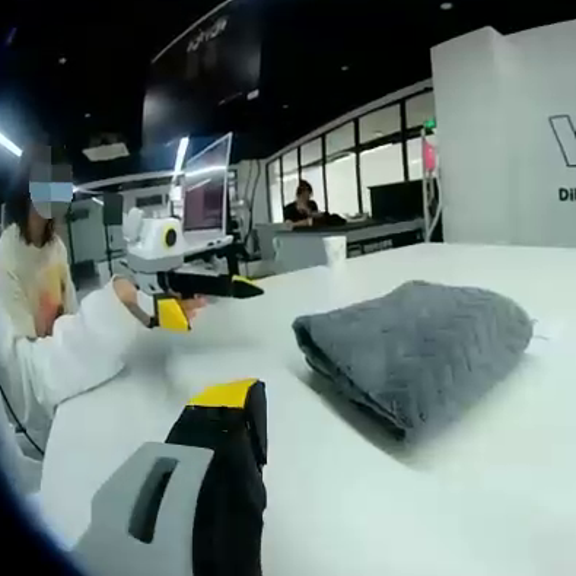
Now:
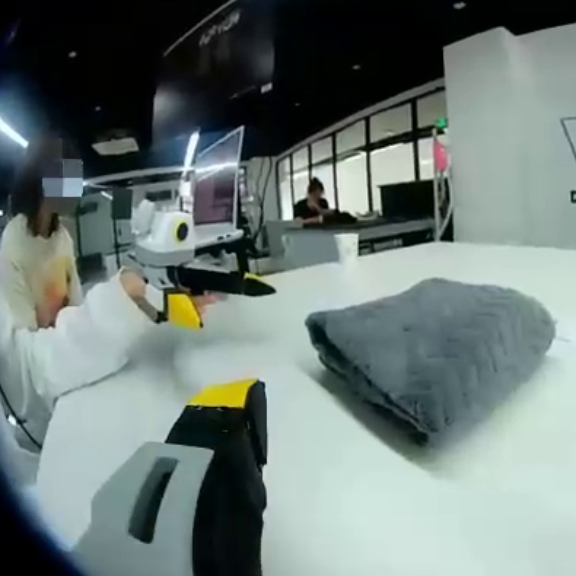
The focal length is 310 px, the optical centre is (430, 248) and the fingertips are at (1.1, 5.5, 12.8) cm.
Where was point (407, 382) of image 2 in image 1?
[385, 381]
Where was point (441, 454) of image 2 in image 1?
[419, 449]
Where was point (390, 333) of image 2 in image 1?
[372, 335]
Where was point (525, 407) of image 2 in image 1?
[502, 405]
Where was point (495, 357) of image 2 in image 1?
[469, 356]
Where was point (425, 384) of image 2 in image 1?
[401, 382]
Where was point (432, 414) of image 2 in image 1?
[407, 411]
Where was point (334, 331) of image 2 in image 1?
[318, 334]
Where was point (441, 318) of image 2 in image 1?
[418, 319]
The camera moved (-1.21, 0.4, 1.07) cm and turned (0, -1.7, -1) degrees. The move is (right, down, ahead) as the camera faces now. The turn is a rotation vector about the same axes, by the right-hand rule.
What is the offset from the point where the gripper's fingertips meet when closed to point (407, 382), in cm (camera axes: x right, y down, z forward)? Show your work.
Same point in image 1: (385, 381)
Lens distortion: too large to triangulate
Depth ≈ 19.1 cm
Right of the camera ≈ -1.5 cm
Down from the camera ≈ 8.9 cm
Offset = (right, down, depth) - fingertips = (-1.5, 8.9, 19.1) - (1.1, 5.5, 12.8) = (-2.6, 3.4, 6.3) cm
Between the fingers? no
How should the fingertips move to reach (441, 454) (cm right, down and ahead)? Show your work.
Same point in image 1: (419, 449)
Lens distortion: too large to triangulate
Depth ≈ 17.5 cm
Right of the camera ≈ 0.7 cm
Down from the camera ≈ 13.9 cm
Offset = (right, down, depth) - fingertips = (0.7, 13.9, 17.5) - (1.1, 5.5, 12.8) = (-0.4, 8.4, 4.7) cm
Between the fingers? no
